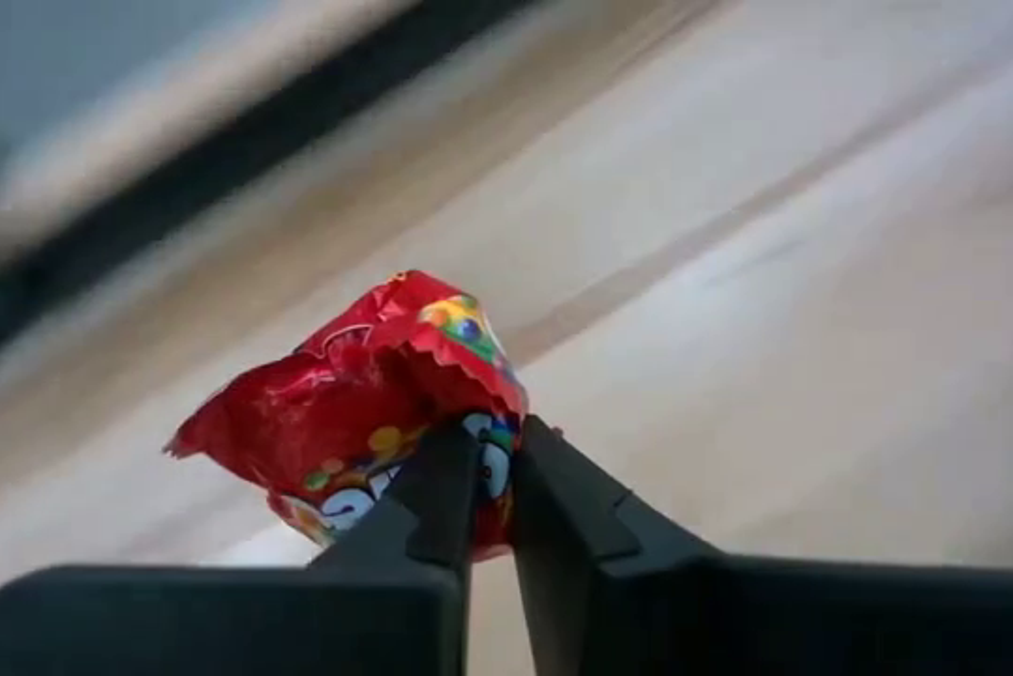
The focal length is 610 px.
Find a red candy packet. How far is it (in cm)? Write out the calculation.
Pixel: (312, 425)
Edge pixels: (311, 538), (460, 293)
Apparent span = √((460 - 311)² + (538 - 293)²) = 287 px
True span ≈ 5.2 cm
Depth = focal length · true span / apparent span = 610 · 5.2 / 287 = 11.1 cm
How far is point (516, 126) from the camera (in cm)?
18.1
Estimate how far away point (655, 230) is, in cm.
18.5
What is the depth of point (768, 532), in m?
0.195
